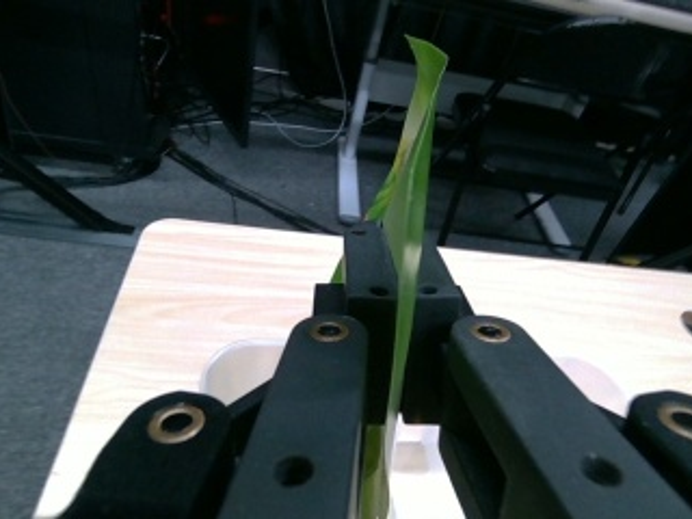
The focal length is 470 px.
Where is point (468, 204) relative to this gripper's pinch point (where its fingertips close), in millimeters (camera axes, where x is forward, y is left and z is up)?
(1535, -420, 200)

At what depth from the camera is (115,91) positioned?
4.076ft

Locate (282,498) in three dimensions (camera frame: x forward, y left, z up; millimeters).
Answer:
(47, 6, -24)

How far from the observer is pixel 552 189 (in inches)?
44.08

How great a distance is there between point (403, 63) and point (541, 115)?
1.571 feet

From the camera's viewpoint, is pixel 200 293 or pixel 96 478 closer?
pixel 96 478

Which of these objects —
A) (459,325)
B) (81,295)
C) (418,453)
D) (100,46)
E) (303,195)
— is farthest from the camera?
(303,195)

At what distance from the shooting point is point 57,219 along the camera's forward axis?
4.032 feet

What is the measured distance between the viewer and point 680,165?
1207 mm

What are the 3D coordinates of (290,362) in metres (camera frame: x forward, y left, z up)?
(0.069, 0.008, -0.015)

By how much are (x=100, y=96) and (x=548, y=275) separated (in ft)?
4.052

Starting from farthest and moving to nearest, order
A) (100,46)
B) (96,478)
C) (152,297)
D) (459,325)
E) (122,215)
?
(122,215) > (100,46) > (152,297) > (459,325) > (96,478)

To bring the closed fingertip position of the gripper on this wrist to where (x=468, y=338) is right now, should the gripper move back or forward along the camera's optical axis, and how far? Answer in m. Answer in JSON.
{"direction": "back", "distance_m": 0.038}

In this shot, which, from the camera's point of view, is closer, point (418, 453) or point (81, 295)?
point (418, 453)

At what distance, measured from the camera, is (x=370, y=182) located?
5.329 feet

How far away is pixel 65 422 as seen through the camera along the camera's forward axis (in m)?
0.872

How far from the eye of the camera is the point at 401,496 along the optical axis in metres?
0.285

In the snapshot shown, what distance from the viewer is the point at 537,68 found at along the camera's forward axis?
3.298ft

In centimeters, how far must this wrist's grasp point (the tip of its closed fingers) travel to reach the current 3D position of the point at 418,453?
23.2

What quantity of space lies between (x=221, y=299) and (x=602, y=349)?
1.088ft

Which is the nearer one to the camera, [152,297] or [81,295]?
[152,297]

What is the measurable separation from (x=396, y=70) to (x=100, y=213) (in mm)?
985

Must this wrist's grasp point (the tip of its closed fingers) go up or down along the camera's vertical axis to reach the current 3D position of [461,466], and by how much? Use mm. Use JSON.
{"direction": "down", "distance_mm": 26}

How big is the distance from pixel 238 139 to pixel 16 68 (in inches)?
23.01

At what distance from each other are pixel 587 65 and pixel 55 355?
1.293 metres

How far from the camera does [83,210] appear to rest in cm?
117.9

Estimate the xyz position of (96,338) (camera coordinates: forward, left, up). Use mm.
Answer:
(1012, 541, -171)
